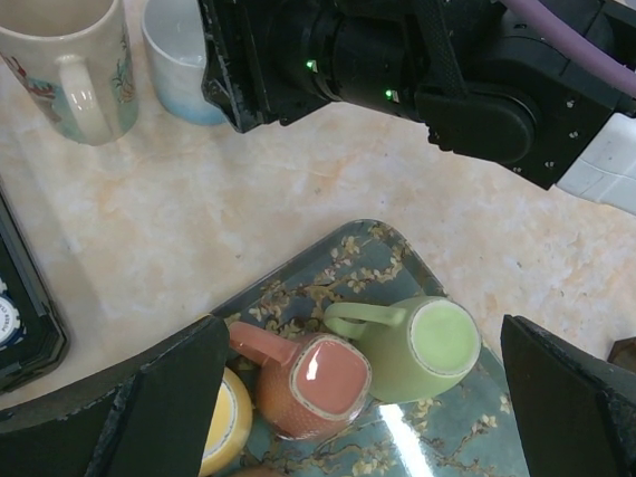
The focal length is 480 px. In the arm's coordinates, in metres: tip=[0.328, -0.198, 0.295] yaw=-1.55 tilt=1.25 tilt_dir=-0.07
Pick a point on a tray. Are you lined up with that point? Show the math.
Tray: pixel (418, 471)
Going straight down, the gripper lands at: (290, 391)
Error right in the image ≈ 0.126 m
Error up in the image ≈ -0.051 m
Image right, in the arm's axes = (cos(yaw), sin(yaw)) = (cos(-1.55), sin(-1.55)) = (0.021, -1.000)
Image up, in the arm's axes = (-sin(yaw), cos(yaw)) = (1.000, 0.021)
Move = error right · image right + error up · image up = 0.126 · (0.021, -1.000) + (-0.051) · (1.000, 0.021) = (-0.048, -0.127) m
New position = tip + move = (0.328, -0.198) + (-0.048, -0.127) = (0.280, -0.325) m
Length of the move = √((-0.048)² + (-0.127)²) = 0.136 m
Lined up (within 0.02 m)? 0.136 ≥ 0.02, so no
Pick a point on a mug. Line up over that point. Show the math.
Mug: pixel (415, 337)
Going straight down, the gripper lands at: (290, 391)
Error right in the image ≈ 0.084 m
Error up in the image ≈ 0.039 m
Image right, in the arm's axes = (cos(yaw), sin(yaw)) = (cos(-1.55), sin(-1.55)) = (0.021, -1.000)
Image up, in the arm's axes = (-sin(yaw), cos(yaw)) = (1.000, 0.021)
Move = error right · image right + error up · image up = 0.084 · (0.021, -1.000) + 0.039 · (1.000, 0.021) = (0.041, -0.083) m
New position = tip + move = (0.328, -0.198) + (0.041, -0.083) = (0.369, -0.281) m
Length of the move = √(0.041² + (-0.083)²) = 0.093 m
Lined up before the move (within 0.02 m)? 0.093 ≥ 0.02, so no
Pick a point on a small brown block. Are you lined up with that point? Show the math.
Small brown block: pixel (632, 354)
Going straight down, the gripper lands at: (290, 391)
Error right in the image ≈ 0.356 m
Error up in the image ≈ 0.059 m
Image right, in the arm's axes = (cos(yaw), sin(yaw)) = (cos(-1.55), sin(-1.55)) = (0.021, -1.000)
Image up, in the arm's axes = (-sin(yaw), cos(yaw)) = (1.000, 0.021)
Move = error right · image right + error up · image up = 0.356 · (0.021, -1.000) + 0.059 · (1.000, 0.021) = (0.066, -0.355) m
New position = tip + move = (0.328, -0.198) + (0.066, -0.355) = (0.394, -0.553) m
Length of the move = √(0.066² + (-0.355)²) = 0.361 m
Lined up (within 0.02 m)? 0.361 ≥ 0.02, so no
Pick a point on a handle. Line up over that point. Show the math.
Handle: pixel (74, 70)
Going straight down, the gripper lands at: (290, 391)
Error right in the image ≈ -0.155 m
Error up in the image ≈ 0.191 m
Image right, in the arm's axes = (cos(yaw), sin(yaw)) = (cos(-1.55), sin(-1.55)) = (0.021, -1.000)
Image up, in the arm's axes = (-sin(yaw), cos(yaw)) = (1.000, 0.021)
Move = error right · image right + error up · image up = -0.155 · (0.021, -1.000) + 0.191 · (1.000, 0.021) = (0.188, 0.159) m
New position = tip + move = (0.328, -0.198) + (0.188, 0.159) = (0.516, -0.039) m
Length of the move = √(0.188² + 0.159²) = 0.246 m
Lined up before the move (within 0.02 m)? 0.246 ≥ 0.02, so no
